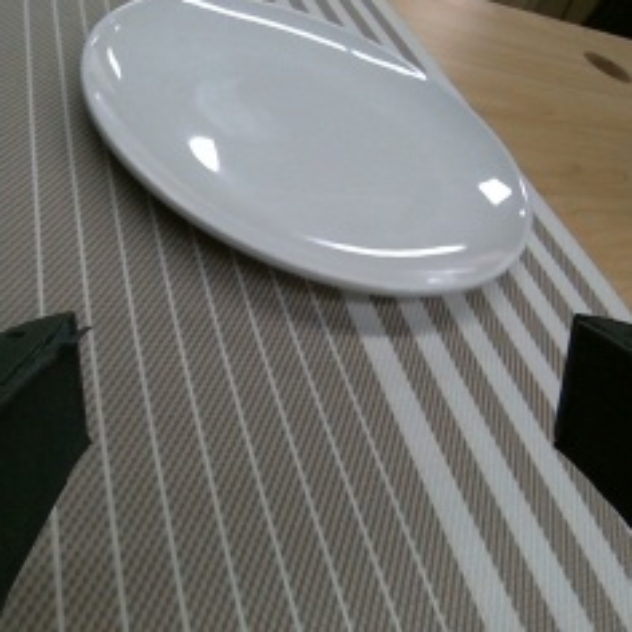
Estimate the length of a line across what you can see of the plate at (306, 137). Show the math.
Physical size ~ 19.1 cm
Edges: (91, 38), (520, 252)
Apparent size = sqrt((520 - 91)**2 + (252 - 38)**2) = 479 px
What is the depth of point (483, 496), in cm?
17.4
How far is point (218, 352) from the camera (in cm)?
17.6
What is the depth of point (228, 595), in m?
0.134
